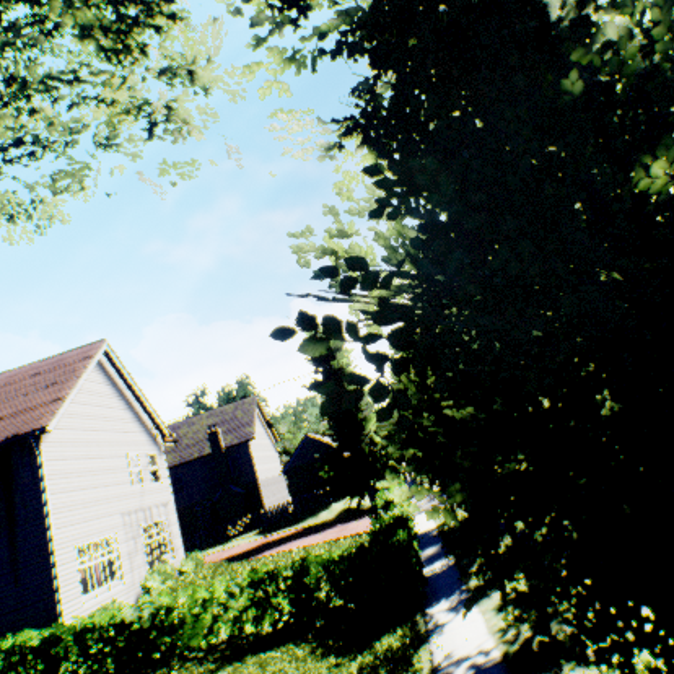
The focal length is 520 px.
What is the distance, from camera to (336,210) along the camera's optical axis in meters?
3.82

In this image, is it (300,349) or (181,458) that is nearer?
(300,349)

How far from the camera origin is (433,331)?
3.09 m

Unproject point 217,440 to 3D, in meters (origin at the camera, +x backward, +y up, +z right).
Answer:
(-47.29, -8.46, -9.92)

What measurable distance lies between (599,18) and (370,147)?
7.11 feet

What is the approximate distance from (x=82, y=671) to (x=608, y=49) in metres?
18.9

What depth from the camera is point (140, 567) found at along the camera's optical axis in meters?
24.4

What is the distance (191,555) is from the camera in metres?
28.9

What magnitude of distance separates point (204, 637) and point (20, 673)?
4720 mm

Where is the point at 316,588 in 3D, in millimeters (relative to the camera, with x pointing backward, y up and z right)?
(-14426, -6363, -410)

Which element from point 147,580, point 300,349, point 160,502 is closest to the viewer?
point 300,349

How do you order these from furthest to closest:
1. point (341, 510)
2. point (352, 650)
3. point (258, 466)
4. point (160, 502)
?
point (258, 466), point (341, 510), point (160, 502), point (352, 650)

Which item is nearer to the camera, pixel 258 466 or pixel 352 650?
pixel 352 650

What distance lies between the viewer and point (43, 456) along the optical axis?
20.1 meters

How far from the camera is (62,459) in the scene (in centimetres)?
2117

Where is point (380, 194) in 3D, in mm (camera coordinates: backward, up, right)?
(-3885, 1111, 345)

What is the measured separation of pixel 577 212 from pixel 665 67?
1055 mm

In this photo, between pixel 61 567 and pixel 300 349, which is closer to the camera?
pixel 300 349

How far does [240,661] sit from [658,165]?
14.3m

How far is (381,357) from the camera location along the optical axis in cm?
237

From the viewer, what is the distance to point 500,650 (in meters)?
9.26

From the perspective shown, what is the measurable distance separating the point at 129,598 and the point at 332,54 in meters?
24.5

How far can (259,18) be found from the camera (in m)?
3.01
